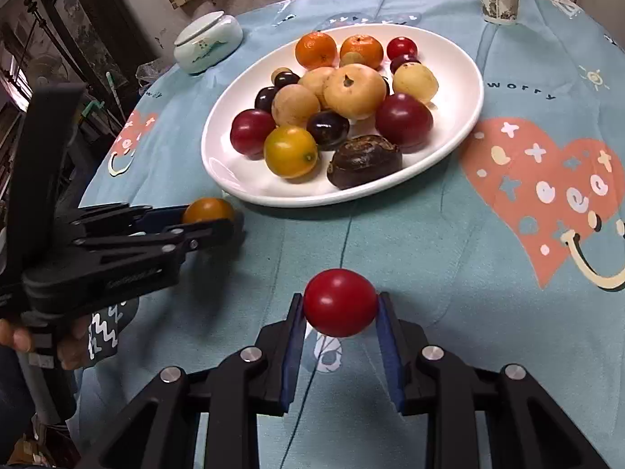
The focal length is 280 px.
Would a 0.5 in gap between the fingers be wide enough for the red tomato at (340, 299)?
no

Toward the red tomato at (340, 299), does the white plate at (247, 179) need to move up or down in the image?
down

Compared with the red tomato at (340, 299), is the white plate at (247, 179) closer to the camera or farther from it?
farther

